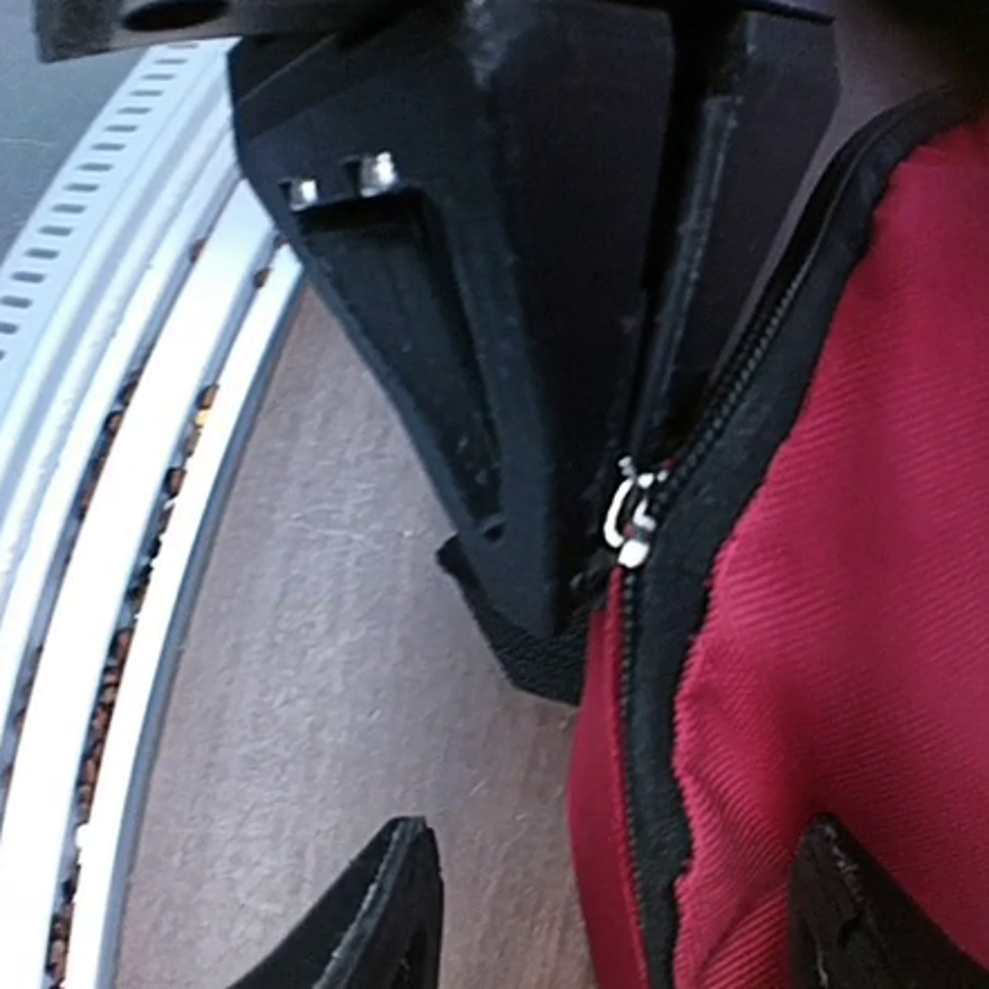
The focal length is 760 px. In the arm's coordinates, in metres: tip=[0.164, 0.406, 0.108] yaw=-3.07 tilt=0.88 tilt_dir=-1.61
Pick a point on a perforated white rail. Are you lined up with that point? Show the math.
Perforated white rail: at (77, 588)
Where the gripper would land, going straight down: (613, 853)
Gap right in the image ≈ -0.147 m
Gap up in the image ≈ 0.054 m
Image right, in the arm's axes = (cos(yaw), sin(yaw)) = (cos(-3.07), sin(-3.07)) = (-0.997, -0.072)
Image up, in the arm's axes = (-sin(yaw), cos(yaw)) = (0.072, -0.997)
Move = gap right * image right + gap up * image up = -0.147 * (-0.997, -0.072) + 0.054 * (0.072, -0.997) = (0.150, -0.043) m
Target = tip + move = (0.164, 0.406) + (0.150, -0.043) = (0.314, 0.363) m
Length of the move = sqrt(0.150^2 + (-0.043)^2) = 0.156 m
Lined up (within 0.02 m)? 0.156 >= 0.02, so no
